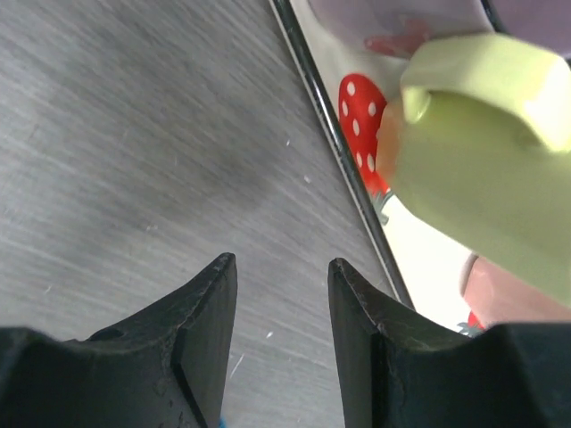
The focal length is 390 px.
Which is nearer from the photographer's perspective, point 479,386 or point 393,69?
point 479,386

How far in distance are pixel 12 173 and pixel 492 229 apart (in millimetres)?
167

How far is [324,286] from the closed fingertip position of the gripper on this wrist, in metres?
0.080

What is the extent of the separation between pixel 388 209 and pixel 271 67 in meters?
0.102

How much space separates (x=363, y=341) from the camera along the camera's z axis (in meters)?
0.079

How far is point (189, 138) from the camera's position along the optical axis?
0.523 ft

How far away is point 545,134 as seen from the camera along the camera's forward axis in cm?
9.6

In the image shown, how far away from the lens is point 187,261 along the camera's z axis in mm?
178

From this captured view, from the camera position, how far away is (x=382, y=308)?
9.4 centimetres

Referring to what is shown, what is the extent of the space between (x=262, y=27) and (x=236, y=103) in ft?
0.105

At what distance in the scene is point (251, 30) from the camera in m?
0.155

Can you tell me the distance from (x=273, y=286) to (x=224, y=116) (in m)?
0.093

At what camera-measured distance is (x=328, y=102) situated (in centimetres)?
16.4

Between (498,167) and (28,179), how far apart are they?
6.32 inches

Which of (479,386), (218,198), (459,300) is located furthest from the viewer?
(459,300)

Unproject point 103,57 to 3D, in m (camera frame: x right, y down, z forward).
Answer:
(-0.064, -0.055, 0.137)

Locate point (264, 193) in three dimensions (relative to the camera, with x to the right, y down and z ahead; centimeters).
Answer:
(-1.0, -1.0, 18.4)

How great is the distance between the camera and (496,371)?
36mm

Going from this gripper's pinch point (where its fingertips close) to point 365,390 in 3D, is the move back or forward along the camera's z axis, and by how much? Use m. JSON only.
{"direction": "back", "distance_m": 0.071}

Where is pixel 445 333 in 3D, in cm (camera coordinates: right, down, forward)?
(3.3, 2.5, 7.9)

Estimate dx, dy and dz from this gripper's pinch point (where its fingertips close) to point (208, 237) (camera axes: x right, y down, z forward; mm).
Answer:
(-34, -9, 29)

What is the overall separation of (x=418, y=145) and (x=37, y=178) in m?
0.144

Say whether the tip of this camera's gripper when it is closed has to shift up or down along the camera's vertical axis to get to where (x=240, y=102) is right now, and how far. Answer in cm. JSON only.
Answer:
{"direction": "up", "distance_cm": 6.7}

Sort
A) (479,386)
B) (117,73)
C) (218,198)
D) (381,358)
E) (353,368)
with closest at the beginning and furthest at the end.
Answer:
1. (479,386)
2. (381,358)
3. (353,368)
4. (117,73)
5. (218,198)

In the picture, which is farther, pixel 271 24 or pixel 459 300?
pixel 459 300

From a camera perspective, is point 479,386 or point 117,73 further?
point 117,73

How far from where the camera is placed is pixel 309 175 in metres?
0.191
